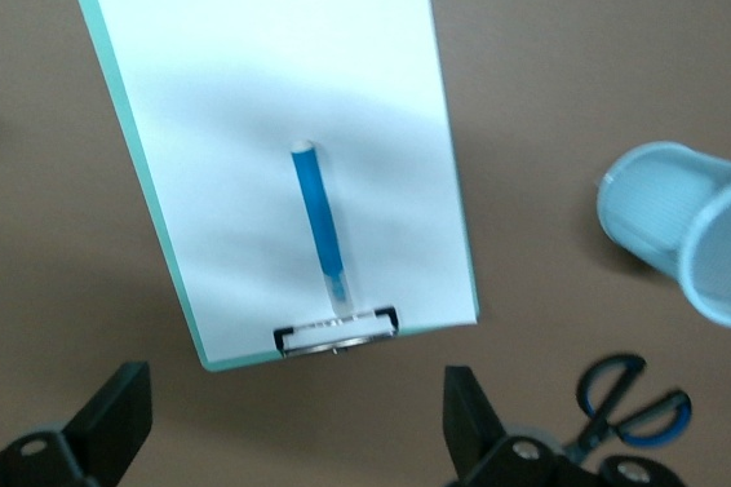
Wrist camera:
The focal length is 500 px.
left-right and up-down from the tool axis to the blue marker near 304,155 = left 0.8 cm, up 6.6 cm
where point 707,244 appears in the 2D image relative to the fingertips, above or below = above
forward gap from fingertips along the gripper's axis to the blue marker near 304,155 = 18.6 cm
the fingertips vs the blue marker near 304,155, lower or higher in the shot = lower
